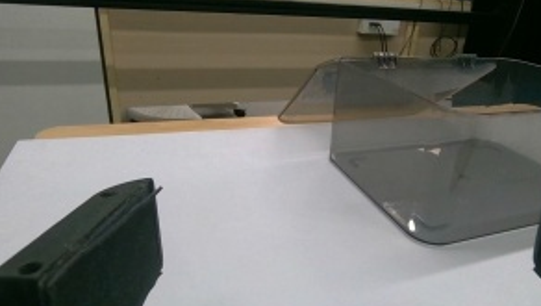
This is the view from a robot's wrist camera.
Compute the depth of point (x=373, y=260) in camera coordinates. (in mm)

approx. 255mm

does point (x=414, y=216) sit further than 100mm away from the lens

yes

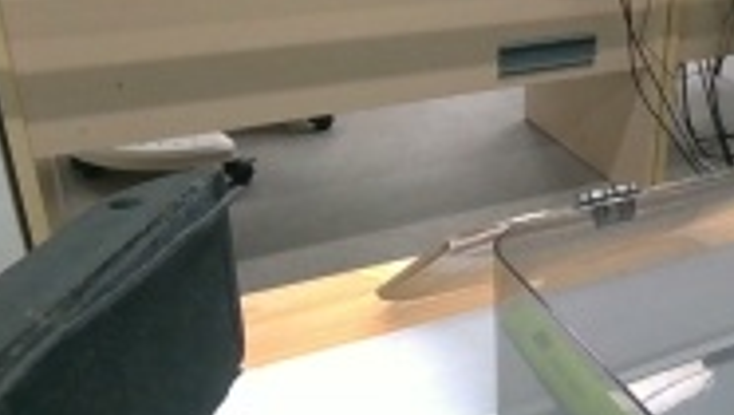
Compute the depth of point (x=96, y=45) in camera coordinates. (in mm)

approx. 1382mm

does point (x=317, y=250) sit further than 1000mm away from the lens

yes

